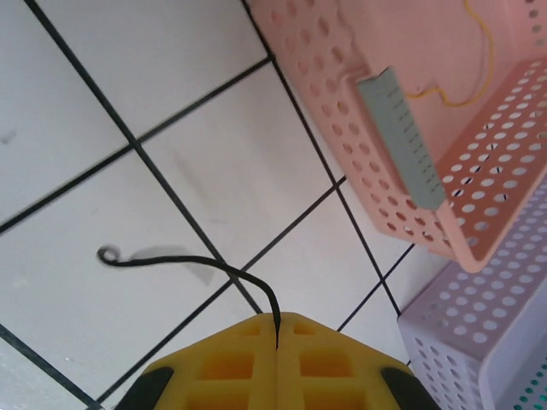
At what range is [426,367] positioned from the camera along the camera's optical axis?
29.6 centimetres

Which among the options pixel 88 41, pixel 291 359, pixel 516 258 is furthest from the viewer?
pixel 516 258

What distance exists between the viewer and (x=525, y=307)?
0.253 meters

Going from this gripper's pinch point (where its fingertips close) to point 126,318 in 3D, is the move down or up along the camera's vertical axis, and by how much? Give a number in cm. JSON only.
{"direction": "down", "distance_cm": 2.6}

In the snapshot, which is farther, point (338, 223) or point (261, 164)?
point (338, 223)

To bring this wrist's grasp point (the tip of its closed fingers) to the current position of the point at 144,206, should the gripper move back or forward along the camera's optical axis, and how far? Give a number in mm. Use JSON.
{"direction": "forward", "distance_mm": 88}

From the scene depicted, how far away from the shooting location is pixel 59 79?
0.156 meters

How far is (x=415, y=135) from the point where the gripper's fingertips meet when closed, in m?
0.118

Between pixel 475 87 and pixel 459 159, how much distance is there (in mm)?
82

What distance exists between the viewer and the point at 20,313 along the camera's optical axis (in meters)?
0.158

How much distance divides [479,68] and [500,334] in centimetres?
23.9

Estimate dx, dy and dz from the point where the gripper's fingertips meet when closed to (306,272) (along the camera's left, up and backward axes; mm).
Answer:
(-24, -13, -150)

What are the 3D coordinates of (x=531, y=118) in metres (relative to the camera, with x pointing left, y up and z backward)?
(-0.220, 0.075, -0.283)

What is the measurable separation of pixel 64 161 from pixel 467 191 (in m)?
0.270

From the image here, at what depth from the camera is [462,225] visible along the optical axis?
23.9 centimetres

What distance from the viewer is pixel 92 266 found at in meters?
0.172

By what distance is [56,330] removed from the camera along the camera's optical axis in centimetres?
16.6

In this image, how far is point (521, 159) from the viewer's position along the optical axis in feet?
0.842

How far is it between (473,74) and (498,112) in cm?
4.2

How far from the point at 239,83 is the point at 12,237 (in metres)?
0.141

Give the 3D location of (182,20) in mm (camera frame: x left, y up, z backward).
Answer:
(48, 100, -181)

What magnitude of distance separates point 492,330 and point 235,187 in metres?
0.215

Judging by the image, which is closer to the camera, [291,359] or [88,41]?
[291,359]

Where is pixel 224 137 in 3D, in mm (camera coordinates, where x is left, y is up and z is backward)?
(28, 41, -201)

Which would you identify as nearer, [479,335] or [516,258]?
[479,335]

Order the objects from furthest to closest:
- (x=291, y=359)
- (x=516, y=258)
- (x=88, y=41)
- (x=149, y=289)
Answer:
(x=516, y=258) > (x=149, y=289) > (x=88, y=41) > (x=291, y=359)

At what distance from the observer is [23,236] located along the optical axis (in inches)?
6.10
